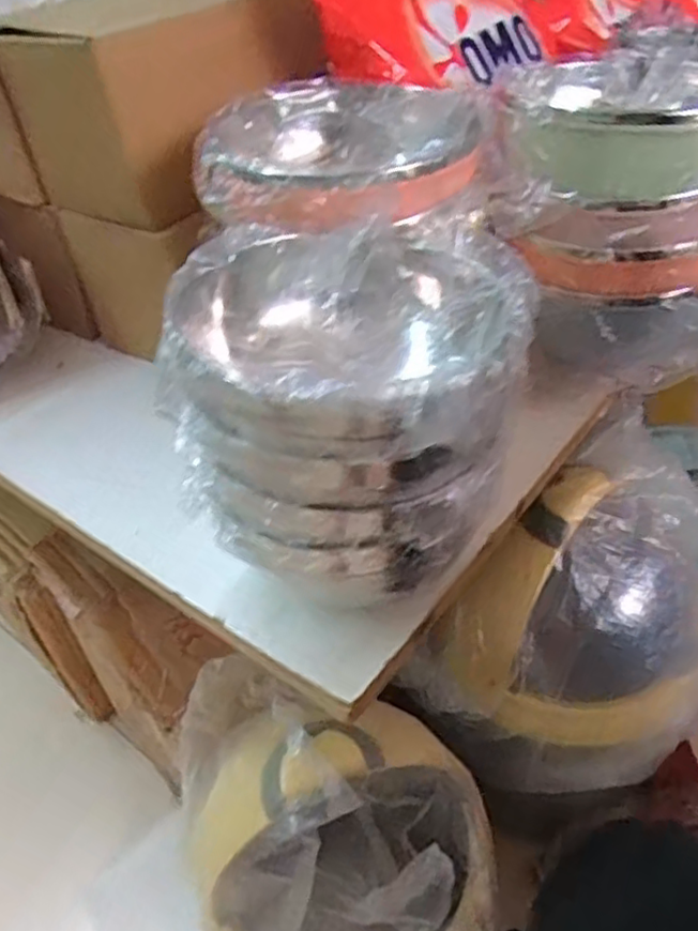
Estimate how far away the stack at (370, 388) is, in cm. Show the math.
Edge pixels: (350, 227), (350, 604)
Physical size ≈ 18.0 cm
Apparent size = 604 − 227 = 377 px
Focal length ≈ 690 px
Depth = focal length × physical size / apparent size = 690 × 18.0 / 377 = 32.9 cm
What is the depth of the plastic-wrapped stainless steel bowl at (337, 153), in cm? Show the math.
Edge pixels: (193, 148), (477, 170)
Physical size ≈ 17.3 cm
Apparent size = √((477 − 193)² + (170 − 148)²) = 285 px
Depth = focal length × physical size / apparent size = 690 × 17.3 / 285 = 41.9 cm
